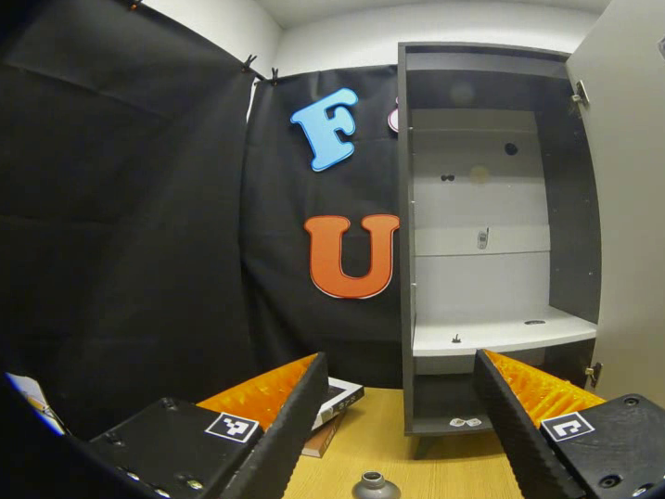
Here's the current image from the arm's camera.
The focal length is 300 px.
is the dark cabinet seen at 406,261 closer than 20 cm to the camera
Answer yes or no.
no

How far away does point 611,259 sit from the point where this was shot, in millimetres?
Maybe 306 mm.

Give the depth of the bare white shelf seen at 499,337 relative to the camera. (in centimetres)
41.3 cm from the camera.

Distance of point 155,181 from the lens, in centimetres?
The camera is 74.9 cm from point 155,181.

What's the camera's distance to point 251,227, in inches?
Close to 38.8 in.

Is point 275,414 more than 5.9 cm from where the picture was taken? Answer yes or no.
yes

